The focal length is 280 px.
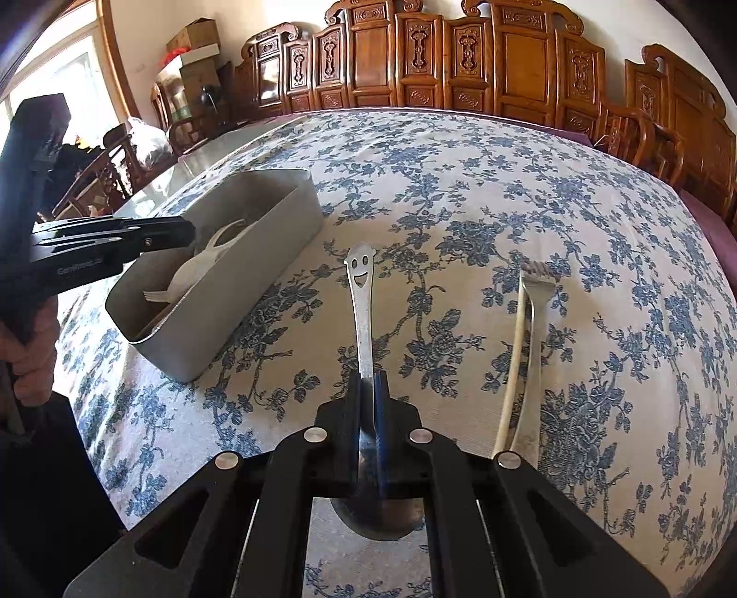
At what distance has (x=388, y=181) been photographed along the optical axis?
30.8 centimetres

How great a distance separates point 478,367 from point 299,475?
124 millimetres

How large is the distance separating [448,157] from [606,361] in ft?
1.062

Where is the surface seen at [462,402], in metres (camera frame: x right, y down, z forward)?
(0.052, 0.050, 0.143)

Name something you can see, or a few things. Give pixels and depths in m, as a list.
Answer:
- fork [534, 331]: 0.162 m

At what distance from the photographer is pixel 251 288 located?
0.659 feet

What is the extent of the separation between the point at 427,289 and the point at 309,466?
153 millimetres

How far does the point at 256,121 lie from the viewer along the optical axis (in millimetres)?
1417

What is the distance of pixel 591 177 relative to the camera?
0.957 feet

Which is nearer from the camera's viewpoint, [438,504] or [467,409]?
[438,504]

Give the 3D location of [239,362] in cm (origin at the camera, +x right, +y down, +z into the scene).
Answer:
(-8.8, 3.6, 18.0)

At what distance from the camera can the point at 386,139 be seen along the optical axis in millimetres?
415

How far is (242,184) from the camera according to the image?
0.275 meters

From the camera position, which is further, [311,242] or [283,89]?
[283,89]

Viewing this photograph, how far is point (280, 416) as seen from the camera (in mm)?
153

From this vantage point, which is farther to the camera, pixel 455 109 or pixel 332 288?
pixel 455 109

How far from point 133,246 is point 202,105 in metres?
1.965

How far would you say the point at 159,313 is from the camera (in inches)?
8.42
